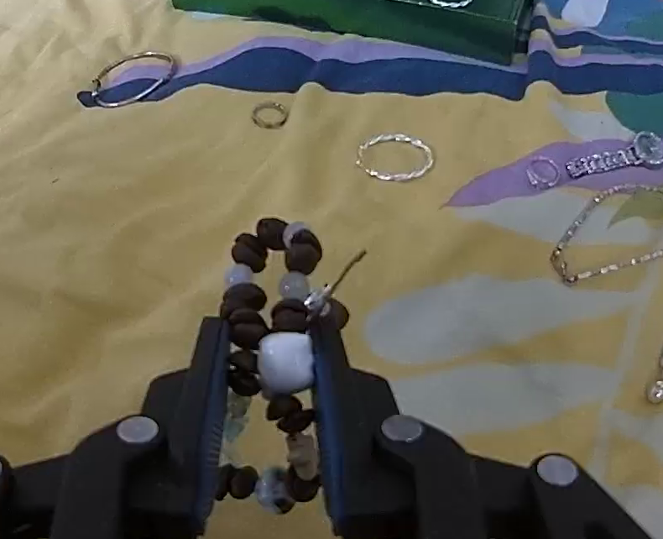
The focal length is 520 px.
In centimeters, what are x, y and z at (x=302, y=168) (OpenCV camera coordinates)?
(-1.5, -5.2, 26.2)

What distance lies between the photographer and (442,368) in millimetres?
190

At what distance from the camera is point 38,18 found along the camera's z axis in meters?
0.43

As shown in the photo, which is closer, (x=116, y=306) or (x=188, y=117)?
(x=116, y=306)

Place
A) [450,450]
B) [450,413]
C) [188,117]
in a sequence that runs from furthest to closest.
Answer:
[188,117] → [450,413] → [450,450]

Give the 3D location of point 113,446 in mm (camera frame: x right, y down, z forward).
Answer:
(-32, 28, 70)

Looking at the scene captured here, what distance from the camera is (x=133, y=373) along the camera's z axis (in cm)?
19.7

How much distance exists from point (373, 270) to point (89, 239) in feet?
0.47

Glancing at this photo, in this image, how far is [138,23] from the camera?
1.291 feet

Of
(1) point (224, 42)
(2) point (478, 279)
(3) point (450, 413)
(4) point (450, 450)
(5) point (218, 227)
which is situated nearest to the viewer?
(4) point (450, 450)

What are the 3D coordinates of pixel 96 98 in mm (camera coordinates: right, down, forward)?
(-170, -121, 330)

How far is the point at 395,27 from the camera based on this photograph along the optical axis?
1.085 ft

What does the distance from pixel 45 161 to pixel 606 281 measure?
0.32 metres

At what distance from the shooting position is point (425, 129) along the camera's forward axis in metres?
0.28

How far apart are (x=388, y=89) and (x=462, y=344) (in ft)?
0.58

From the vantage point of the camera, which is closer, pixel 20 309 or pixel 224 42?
pixel 20 309

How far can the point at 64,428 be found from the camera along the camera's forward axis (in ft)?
0.60

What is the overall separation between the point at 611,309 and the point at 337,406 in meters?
0.15

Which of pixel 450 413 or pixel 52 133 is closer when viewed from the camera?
pixel 450 413

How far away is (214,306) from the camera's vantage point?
0.695 ft

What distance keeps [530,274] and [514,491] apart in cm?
14.9

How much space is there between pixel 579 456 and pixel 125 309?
196 millimetres

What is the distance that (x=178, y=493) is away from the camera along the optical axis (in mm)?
69
